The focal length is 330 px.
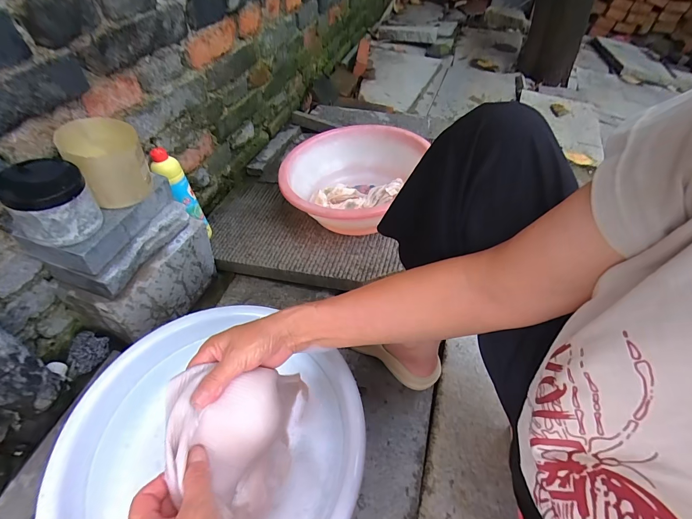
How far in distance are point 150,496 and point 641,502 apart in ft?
1.120

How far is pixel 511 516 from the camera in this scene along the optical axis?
52.6cm

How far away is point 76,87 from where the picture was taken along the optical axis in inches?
19.23

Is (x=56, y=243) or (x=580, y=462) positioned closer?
(x=580, y=462)

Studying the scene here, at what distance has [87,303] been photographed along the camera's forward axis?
0.522 meters

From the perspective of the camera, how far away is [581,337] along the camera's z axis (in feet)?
0.692

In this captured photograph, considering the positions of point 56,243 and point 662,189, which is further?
point 56,243

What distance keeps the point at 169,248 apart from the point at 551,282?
59.2 centimetres

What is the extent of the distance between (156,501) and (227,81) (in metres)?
0.840

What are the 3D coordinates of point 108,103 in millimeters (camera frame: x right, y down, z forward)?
(-390, -257, 544)

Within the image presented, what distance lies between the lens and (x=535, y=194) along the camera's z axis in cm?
34.5

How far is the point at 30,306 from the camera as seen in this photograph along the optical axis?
519 millimetres

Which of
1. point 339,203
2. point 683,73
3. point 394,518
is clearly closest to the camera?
point 394,518

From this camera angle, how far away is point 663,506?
0.165 meters

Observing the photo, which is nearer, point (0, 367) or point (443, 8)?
point (0, 367)

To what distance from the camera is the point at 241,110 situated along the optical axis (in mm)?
898

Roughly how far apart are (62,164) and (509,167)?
0.555 metres

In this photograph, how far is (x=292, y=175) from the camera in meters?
0.794

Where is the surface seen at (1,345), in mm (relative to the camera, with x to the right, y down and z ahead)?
(-431, 107, 414)

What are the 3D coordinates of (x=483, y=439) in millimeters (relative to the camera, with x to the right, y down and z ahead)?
(244, 320, 589)

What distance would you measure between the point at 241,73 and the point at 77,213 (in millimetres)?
595

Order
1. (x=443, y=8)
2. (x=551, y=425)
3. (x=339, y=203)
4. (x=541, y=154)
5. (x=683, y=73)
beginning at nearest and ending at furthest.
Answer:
(x=551, y=425)
(x=541, y=154)
(x=339, y=203)
(x=683, y=73)
(x=443, y=8)

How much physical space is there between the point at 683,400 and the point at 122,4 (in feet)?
2.562
